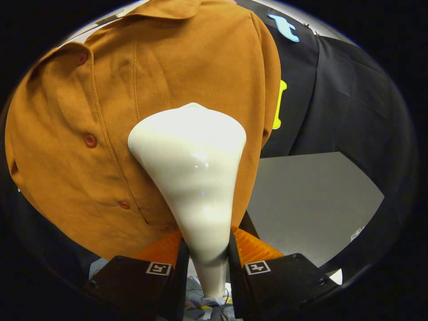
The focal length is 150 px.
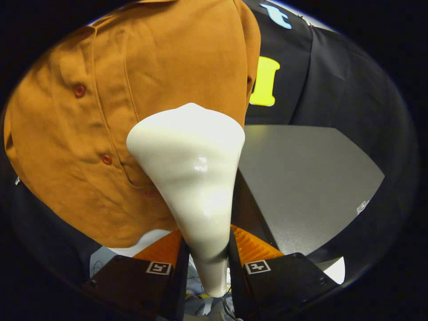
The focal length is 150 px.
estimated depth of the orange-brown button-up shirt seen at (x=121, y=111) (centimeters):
11.4
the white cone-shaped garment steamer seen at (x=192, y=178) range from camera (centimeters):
10.8
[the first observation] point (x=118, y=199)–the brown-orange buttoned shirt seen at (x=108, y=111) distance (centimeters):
11.3
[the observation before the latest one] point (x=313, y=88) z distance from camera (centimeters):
64.5
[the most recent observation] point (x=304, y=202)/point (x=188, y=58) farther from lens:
point (x=304, y=202)
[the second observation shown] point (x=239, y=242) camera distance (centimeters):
10.0
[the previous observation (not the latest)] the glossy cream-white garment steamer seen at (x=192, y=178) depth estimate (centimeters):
10.8
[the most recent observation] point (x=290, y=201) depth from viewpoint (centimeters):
17.9
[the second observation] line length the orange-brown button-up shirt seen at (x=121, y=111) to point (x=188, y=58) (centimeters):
8.8
